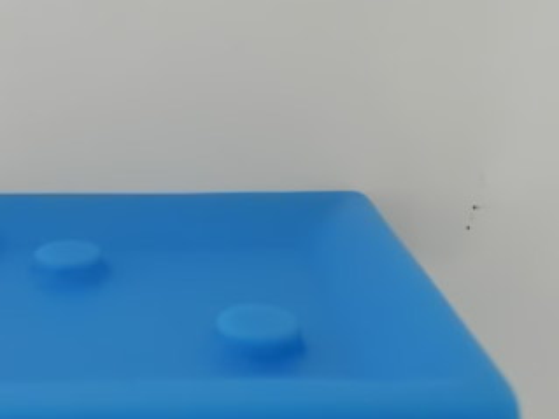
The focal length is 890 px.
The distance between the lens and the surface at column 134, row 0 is 103 millimeters.
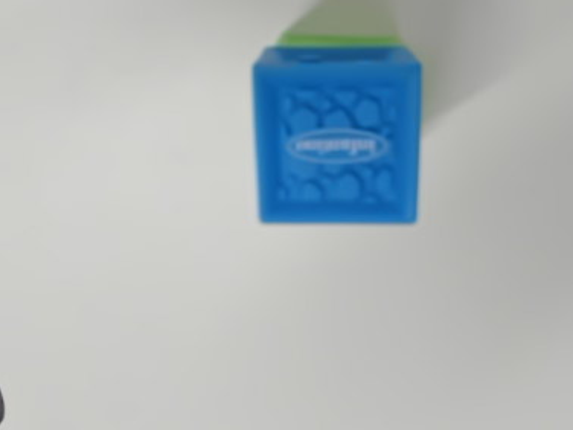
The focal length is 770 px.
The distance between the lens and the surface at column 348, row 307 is 383 millimeters.
